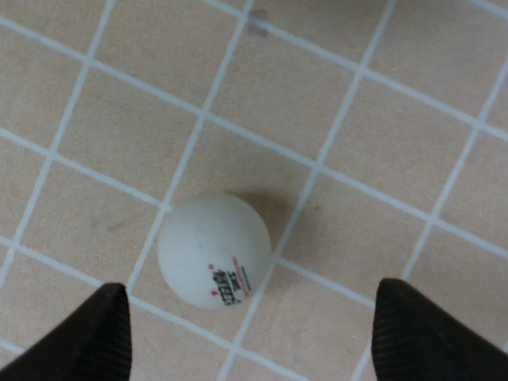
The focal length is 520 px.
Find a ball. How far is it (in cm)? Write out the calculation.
Position in the image: (213, 235)
Opposite edges: (201, 195), (227, 306)
Span in pixels = √((227 - 201)² + (306 - 195)²) = 114 px
Real span ≈ 3.9 cm
Depth = focal length × real span / span in pixels = 520 × 3.9 / 114 = 17.8 cm
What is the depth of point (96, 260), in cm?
20.5
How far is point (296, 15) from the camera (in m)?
0.193
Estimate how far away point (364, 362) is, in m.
0.205
